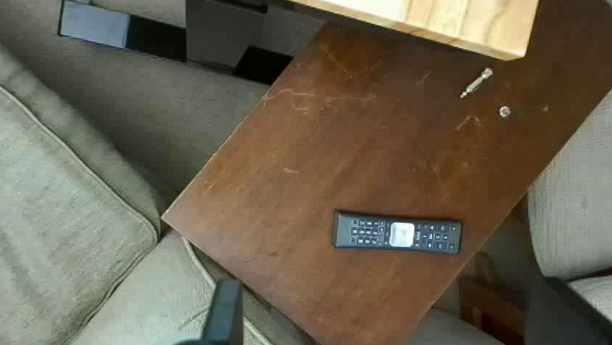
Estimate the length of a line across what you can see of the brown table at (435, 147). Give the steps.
Actual span ≈ 40.0 cm
Edges: (310, 42), (510, 210)
Apparent span = √((510 - 310)² + (210 - 42)²) = 261 px
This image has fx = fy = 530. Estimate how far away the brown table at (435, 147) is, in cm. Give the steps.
Distance from the camera = focal length × actual span / apparent span = 530 × 40.0 / 261 = 81.2 cm
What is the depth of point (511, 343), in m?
1.23
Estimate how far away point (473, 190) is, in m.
0.81
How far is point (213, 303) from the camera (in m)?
0.14
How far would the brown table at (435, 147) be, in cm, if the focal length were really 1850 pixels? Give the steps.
Distance from the camera = focal length × actual span / apparent span = 1850 × 40.0 / 261 = 283.5 cm
